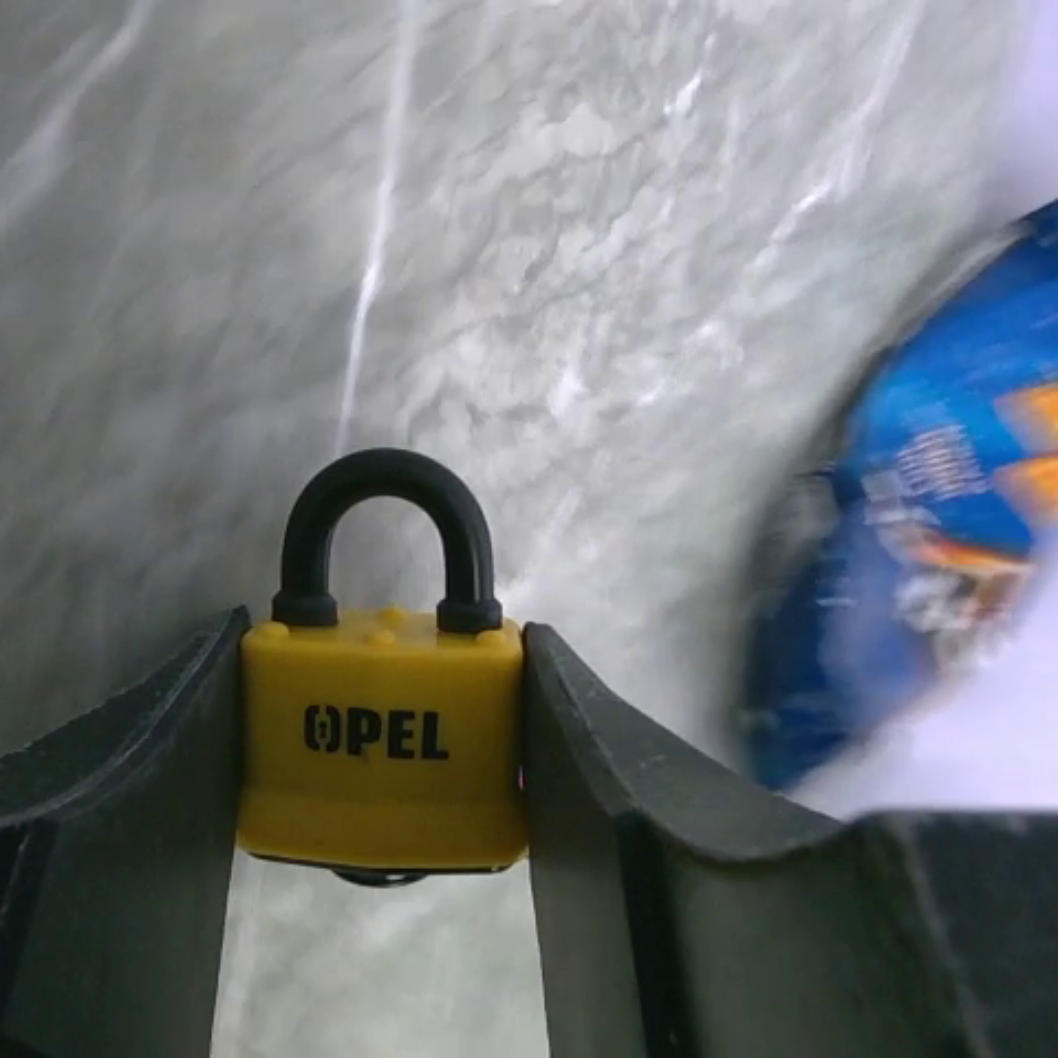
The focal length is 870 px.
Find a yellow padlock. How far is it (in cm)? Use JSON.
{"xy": [378, 715], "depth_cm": 12.7}
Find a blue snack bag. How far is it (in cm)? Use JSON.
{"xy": [970, 450], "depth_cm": 37.3}
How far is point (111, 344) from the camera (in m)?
0.12
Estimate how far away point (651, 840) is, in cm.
6.1
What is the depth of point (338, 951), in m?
0.21
